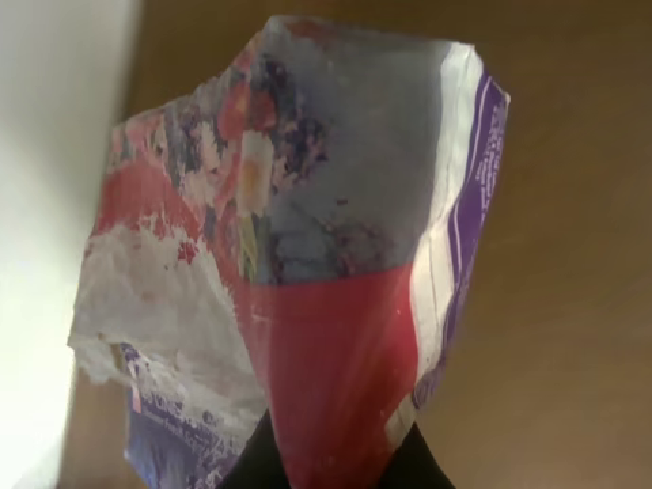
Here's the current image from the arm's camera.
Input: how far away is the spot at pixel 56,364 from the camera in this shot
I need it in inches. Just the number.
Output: 16.5
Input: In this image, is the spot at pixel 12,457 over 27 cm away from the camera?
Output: yes
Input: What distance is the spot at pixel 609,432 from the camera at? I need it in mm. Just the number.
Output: 191
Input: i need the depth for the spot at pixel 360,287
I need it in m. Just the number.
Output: 0.068
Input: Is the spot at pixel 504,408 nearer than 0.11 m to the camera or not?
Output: no
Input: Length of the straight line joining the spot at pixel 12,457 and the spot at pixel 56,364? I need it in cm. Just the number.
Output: 11.4
